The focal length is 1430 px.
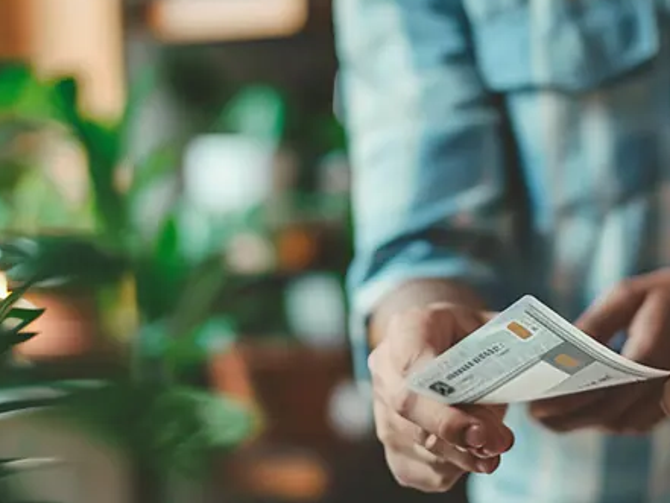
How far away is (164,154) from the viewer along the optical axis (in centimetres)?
204

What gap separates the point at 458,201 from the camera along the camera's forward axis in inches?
44.3

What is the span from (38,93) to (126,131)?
7.3 inches

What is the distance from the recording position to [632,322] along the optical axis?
0.90 metres

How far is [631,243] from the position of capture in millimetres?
1152

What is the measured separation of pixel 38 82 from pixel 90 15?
104 cm

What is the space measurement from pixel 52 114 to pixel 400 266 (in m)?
0.94

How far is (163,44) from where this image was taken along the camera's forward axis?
93.1 inches

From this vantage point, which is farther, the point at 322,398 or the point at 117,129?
the point at 322,398

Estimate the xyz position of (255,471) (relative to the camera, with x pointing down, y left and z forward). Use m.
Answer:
(0.36, 0.13, 2.35)

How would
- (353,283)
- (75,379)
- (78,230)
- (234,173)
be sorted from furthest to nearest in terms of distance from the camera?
1. (234,173)
2. (78,230)
3. (353,283)
4. (75,379)

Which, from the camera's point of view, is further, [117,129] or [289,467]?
[289,467]

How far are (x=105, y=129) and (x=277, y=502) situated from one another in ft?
2.50

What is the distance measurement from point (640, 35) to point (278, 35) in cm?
118

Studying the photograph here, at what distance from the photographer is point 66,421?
0.72 meters

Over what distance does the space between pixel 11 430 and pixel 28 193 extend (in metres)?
1.32

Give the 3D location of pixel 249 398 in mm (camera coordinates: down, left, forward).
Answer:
(238, 137, 2315)

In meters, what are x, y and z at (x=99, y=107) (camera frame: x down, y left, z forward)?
(-0.23, 0.37, 2.32)

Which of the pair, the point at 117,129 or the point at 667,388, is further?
the point at 117,129

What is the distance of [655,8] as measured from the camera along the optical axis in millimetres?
1158

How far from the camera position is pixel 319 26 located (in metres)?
2.26

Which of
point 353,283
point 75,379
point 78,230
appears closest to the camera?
point 75,379

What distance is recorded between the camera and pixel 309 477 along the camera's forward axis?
7.57 ft
